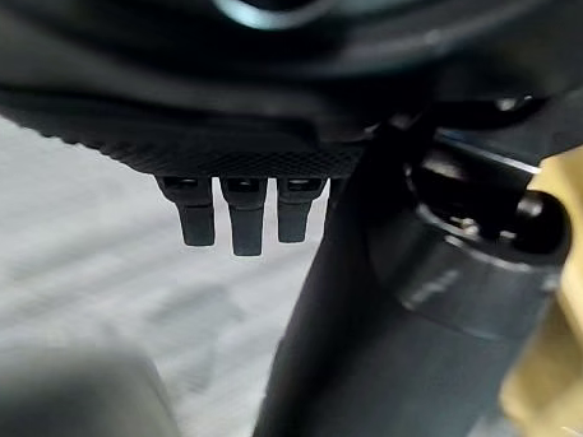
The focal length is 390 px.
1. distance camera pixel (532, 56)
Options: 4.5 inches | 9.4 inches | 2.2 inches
2.2 inches
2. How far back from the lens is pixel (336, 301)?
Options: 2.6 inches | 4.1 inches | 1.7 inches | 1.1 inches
2.6 inches
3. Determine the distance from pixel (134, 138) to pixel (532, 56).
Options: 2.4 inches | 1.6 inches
2.4 inches
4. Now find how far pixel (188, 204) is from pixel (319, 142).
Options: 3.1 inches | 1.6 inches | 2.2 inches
3.1 inches
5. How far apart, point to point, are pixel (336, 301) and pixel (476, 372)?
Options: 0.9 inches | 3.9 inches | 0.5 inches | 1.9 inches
0.9 inches
